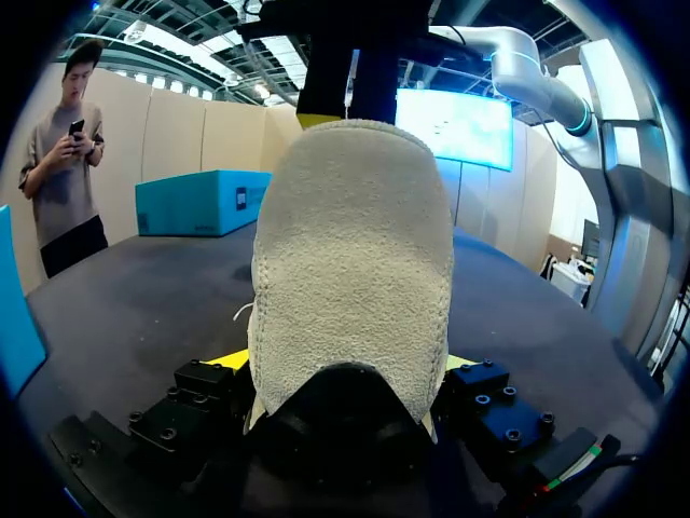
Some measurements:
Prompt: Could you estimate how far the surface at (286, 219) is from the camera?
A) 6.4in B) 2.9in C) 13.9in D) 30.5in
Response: B)

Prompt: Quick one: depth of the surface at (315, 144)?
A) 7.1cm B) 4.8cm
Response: A)

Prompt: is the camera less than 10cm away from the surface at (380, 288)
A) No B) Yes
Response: B)

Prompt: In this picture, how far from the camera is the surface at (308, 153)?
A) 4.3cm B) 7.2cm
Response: B)

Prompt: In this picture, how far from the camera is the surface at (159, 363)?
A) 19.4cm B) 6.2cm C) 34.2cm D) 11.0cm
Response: D)

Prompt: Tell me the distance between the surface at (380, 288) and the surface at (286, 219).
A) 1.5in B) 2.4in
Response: A)

